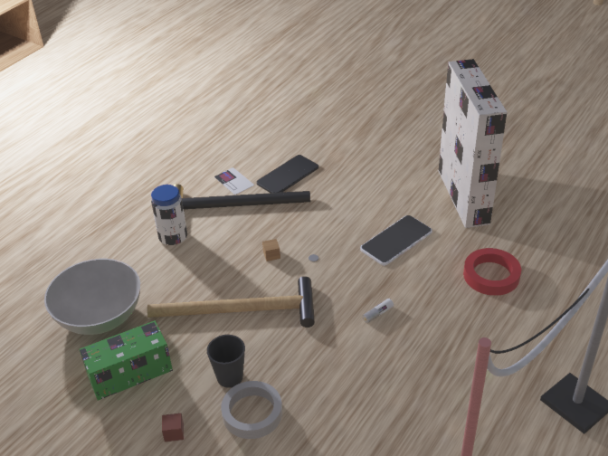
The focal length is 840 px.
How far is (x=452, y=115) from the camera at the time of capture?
174.6cm

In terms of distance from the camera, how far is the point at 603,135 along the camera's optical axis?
199.9 centimetres

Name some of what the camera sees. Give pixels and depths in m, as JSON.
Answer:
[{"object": "block", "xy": [173, 427], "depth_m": 1.374}, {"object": "bowl", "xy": [93, 296], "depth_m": 1.642}, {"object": "phone", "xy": [287, 175], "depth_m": 1.910}]

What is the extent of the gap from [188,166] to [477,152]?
2.261 ft

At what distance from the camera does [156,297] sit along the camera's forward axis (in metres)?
1.644

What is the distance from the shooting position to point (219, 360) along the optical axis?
4.862 feet

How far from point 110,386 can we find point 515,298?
0.770m

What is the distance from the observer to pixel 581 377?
1362 millimetres

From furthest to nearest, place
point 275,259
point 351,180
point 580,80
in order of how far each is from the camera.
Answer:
point 580,80 → point 351,180 → point 275,259

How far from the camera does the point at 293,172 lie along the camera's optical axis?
1.917m

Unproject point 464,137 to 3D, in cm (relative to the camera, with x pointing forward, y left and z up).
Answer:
(168.6, -32.4, 18.1)

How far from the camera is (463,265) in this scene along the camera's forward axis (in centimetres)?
168.1

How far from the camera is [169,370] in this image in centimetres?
149.9

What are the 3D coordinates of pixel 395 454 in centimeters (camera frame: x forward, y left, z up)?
(135.7, -14.9, -36.7)

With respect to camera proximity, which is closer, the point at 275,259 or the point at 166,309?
the point at 166,309

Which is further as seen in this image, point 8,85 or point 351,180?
point 8,85

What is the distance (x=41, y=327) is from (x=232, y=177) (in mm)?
558

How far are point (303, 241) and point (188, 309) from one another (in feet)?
0.987
